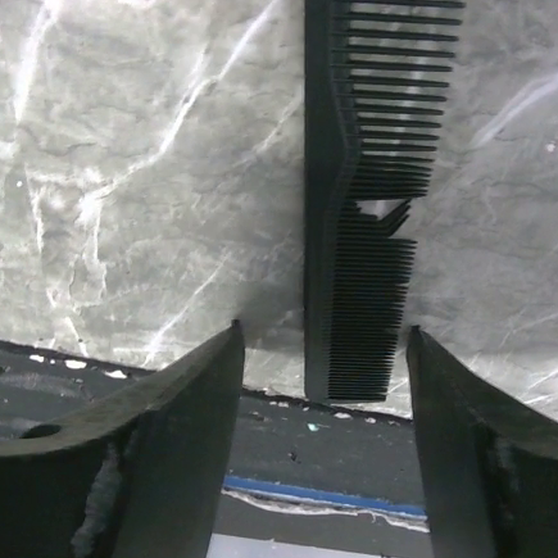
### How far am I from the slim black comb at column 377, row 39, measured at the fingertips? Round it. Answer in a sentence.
From the end effector fingertips to the slim black comb at column 377, row 39 it is 0.09 metres.

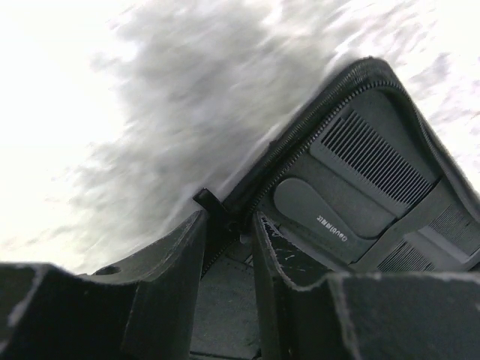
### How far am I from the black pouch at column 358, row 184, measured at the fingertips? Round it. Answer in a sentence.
From the end effector fingertips to the black pouch at column 358, row 184 it is 0.08 metres.

